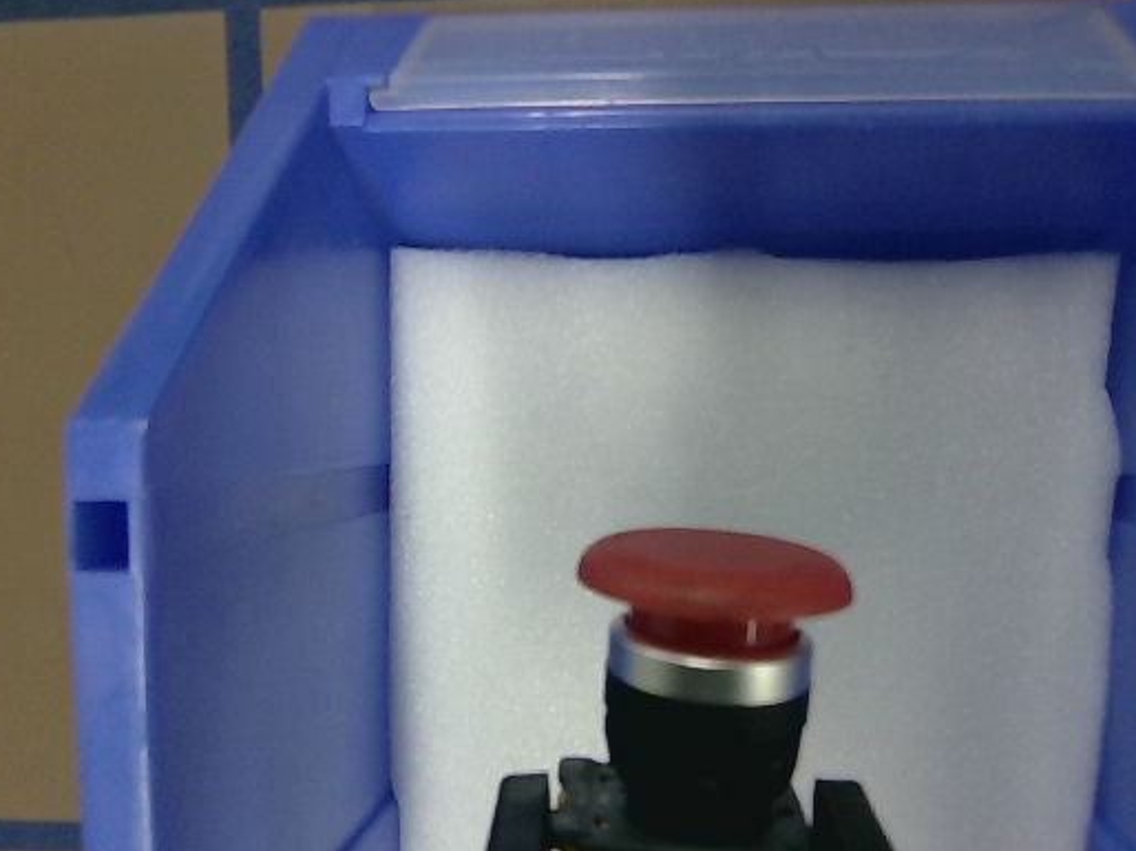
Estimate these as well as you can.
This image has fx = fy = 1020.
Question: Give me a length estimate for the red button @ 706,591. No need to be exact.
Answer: 0.04 meters

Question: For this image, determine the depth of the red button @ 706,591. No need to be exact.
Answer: 0.15 meters

